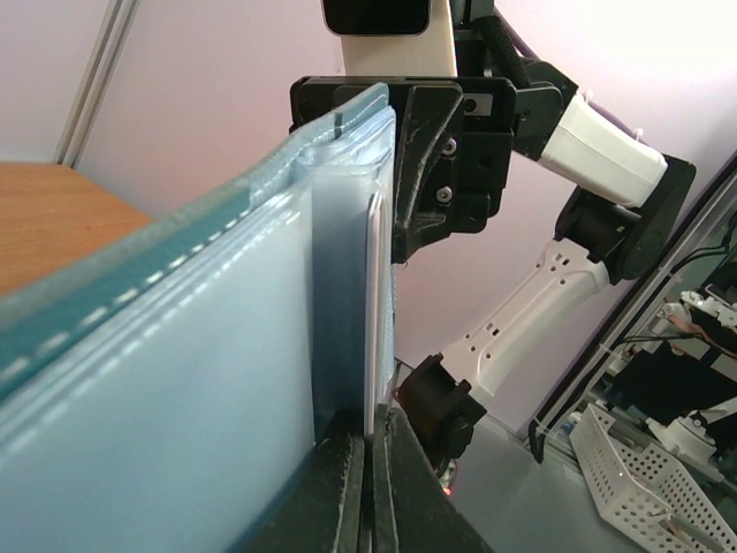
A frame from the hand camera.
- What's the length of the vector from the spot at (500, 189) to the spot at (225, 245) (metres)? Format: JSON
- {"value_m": 0.171}
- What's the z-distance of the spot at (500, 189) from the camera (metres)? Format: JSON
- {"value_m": 0.209}
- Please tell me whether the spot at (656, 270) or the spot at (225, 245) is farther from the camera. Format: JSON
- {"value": "spot at (656, 270)"}
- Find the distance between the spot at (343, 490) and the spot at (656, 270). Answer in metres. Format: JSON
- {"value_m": 0.805}
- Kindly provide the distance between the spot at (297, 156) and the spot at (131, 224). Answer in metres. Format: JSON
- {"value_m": 0.777}
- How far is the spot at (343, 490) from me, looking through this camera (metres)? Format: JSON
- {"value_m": 0.063}
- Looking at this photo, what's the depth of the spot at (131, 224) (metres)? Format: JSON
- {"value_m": 0.756}
